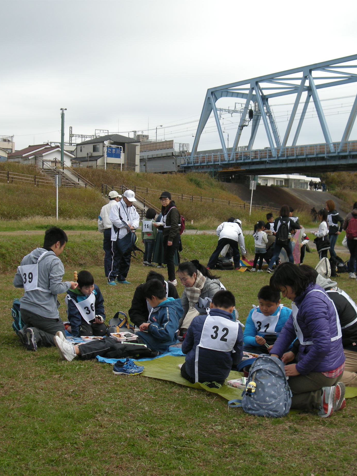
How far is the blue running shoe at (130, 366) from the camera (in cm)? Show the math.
Opposite edges: (113, 366), (143, 367)
Actual size across the line of sight ≈ 32.2 cm
Size in pixels = √((143 - 113)² + (367 - 366)²) = 30 px
Focal length ≈ 480 px
Distance = focal length × actual size / size in pixels = 480 × 32.2 / 30 = 515.2 cm
